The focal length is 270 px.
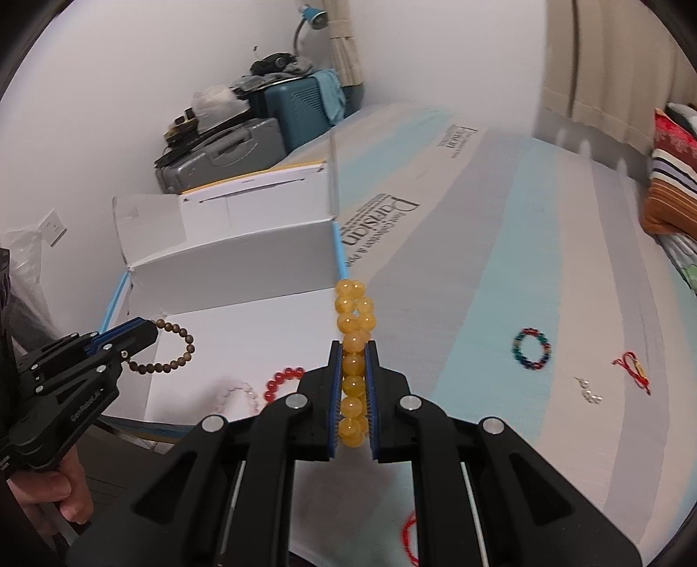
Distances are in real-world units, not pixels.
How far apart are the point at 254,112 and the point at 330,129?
0.335m

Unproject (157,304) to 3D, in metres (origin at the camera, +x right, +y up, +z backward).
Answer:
(-0.334, -0.032, -0.364)

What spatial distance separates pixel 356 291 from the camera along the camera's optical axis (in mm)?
130

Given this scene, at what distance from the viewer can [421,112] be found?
0.909 meters

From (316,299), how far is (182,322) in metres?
0.235

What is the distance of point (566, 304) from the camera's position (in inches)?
13.10

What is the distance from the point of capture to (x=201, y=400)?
0.290 metres

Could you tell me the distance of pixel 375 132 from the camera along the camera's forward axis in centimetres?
82.9

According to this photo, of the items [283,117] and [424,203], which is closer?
[424,203]

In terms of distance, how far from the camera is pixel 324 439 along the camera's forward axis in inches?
2.61

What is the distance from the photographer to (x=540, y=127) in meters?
0.743

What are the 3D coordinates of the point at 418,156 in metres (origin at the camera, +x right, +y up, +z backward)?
(0.187, 0.377, -0.710)

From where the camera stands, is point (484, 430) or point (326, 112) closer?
point (484, 430)

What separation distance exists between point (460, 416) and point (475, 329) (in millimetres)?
122

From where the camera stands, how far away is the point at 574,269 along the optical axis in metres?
0.382

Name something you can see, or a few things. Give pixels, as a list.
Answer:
- red bead bracelet (280, 379)
- red cord bracelet (632, 367)
- multicoloured bracelet (532, 349)
- yellow bead bracelet (355, 319)

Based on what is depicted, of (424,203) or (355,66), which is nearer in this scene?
(424,203)

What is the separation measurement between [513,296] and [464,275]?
8.6cm
